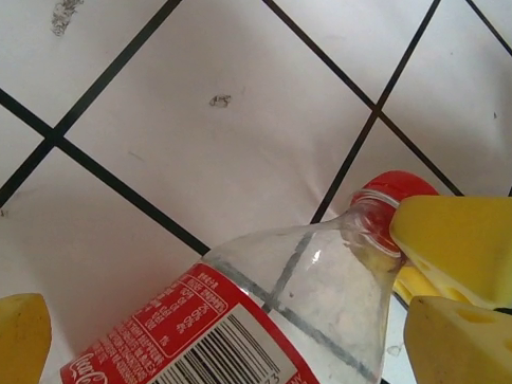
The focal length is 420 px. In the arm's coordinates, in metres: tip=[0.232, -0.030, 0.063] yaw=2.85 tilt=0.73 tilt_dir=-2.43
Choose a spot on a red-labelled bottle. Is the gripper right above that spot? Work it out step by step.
Red-labelled bottle: at (194, 345)
Where the gripper would land: (227, 315)
Gap right in the picture ≈ -0.008 m
Gap up in the picture ≈ -0.005 m
Picture right, in the arm's axes = (cos(yaw), sin(yaw)) = (cos(2.85), sin(2.85)) = (-0.958, 0.287)
Picture up, in the arm's axes = (-sin(yaw), cos(yaw)) = (-0.287, -0.958)
Move = gap right · picture right + gap up · picture up = -0.008 · (-0.958, 0.287) + (-0.005) · (-0.287, -0.958) = (0.009, 0.002) m
Target = tip + move = (0.232, -0.030) + (0.009, 0.002) = (0.241, -0.028) m
Length of the move = √(0.009² + 0.002²) = 0.009 m
Lined up (within 0.02 m)? 0.009 < 0.02, so yes
